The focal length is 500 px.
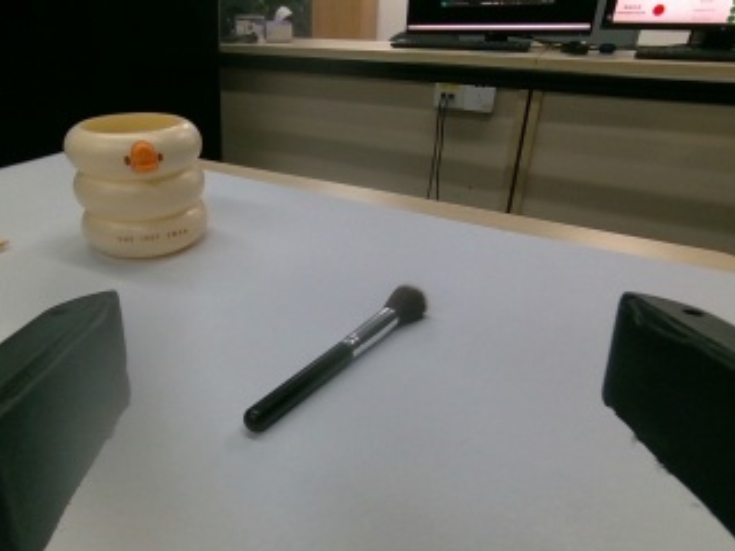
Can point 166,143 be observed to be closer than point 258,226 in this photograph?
Yes

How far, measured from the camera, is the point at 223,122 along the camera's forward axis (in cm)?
181.1

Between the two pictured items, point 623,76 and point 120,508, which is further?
point 623,76

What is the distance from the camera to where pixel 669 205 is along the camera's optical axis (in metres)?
1.431

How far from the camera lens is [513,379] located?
27.9 centimetres

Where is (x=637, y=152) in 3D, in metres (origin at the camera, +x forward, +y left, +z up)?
(1.402, -0.718, 0.330)

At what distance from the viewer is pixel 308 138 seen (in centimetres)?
171.3

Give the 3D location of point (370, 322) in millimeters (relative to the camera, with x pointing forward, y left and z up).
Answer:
(302, -1, -28)

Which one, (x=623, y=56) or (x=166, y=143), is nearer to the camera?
(x=166, y=143)

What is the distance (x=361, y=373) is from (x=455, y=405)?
0.172 feet

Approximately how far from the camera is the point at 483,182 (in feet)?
5.139

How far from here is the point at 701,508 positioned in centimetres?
21.3

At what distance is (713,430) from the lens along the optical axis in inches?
2.90

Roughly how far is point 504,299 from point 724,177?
4.324 ft

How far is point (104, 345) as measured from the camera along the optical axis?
74 mm

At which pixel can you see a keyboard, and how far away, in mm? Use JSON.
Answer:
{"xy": [720, 53], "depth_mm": 1416}

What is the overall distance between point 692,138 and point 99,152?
1453 millimetres

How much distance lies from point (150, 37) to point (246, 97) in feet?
1.820
